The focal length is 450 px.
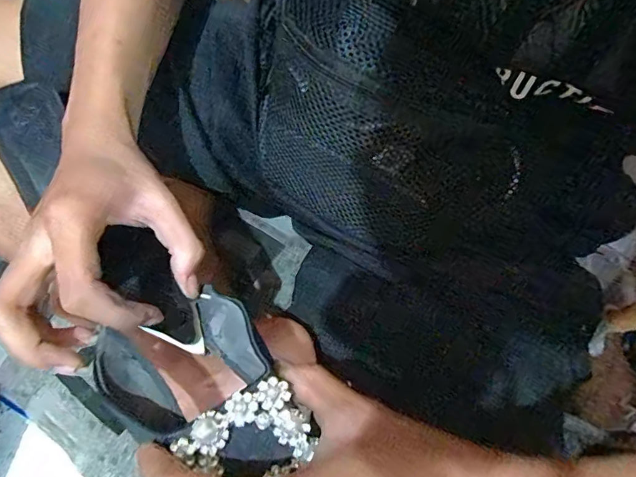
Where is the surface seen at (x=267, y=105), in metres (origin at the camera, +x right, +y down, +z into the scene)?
(-0.042, -0.107, 0.367)

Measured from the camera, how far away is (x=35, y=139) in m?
0.300

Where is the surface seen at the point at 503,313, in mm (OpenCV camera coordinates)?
(121, 50, 313)

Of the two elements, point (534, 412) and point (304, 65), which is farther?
point (304, 65)

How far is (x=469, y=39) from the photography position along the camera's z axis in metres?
0.322

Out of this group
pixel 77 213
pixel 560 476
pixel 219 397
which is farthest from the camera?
pixel 219 397

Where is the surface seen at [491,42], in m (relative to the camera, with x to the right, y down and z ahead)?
(0.112, -0.128, 0.318)

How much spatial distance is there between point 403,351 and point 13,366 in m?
0.315

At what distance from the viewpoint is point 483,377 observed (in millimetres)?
297

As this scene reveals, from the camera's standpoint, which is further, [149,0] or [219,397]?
[149,0]

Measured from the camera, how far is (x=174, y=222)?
10.07 inches

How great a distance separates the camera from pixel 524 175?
0.317 metres

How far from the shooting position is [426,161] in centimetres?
33.9

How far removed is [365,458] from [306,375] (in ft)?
0.190

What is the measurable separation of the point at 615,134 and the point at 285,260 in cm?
25.9

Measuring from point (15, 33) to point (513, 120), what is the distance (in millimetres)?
418

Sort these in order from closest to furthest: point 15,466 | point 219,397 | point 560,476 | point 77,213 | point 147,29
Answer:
1. point 560,476
2. point 77,213
3. point 219,397
4. point 147,29
5. point 15,466

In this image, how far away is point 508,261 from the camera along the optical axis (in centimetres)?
32.0

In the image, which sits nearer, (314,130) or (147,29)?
(147,29)

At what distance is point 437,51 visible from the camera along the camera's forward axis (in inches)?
12.95

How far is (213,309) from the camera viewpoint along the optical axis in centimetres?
26.2

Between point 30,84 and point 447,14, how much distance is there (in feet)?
1.008

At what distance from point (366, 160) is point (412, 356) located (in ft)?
0.486
